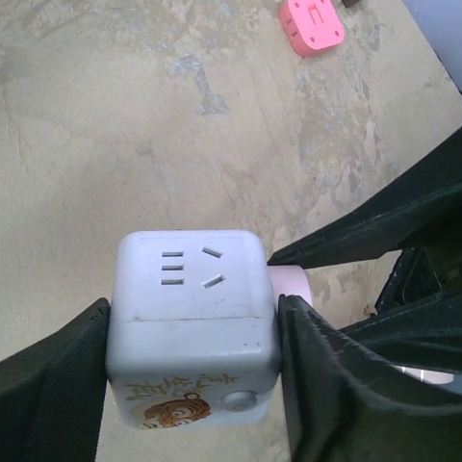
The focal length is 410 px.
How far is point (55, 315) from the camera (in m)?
0.25
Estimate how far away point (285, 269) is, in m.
0.17
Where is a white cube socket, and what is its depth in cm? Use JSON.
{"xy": [193, 344], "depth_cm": 12.7}
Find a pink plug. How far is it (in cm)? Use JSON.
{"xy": [309, 19], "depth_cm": 40.2}
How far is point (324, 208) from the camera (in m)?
0.39
